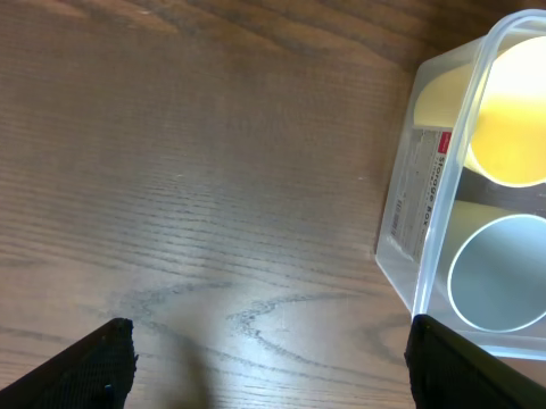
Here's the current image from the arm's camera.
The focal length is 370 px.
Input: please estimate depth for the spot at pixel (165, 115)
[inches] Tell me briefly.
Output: In this image, the depth of the spot at pixel (165, 115) is roughly 10.3 in.
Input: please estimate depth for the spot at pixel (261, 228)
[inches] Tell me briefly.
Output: In this image, the depth of the spot at pixel (261, 228) is roughly 11.5 in.
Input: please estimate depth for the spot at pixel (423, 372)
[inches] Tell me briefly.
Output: In this image, the depth of the spot at pixel (423, 372) is roughly 3.7 in.
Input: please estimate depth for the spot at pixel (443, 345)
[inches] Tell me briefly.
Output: In this image, the depth of the spot at pixel (443, 345) is roughly 3.3 in.
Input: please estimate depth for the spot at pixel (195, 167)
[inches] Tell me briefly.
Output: In this image, the depth of the spot at pixel (195, 167) is roughly 10.8 in.
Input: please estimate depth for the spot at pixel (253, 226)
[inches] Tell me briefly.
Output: In this image, the depth of the spot at pixel (253, 226) is roughly 11.4 in.
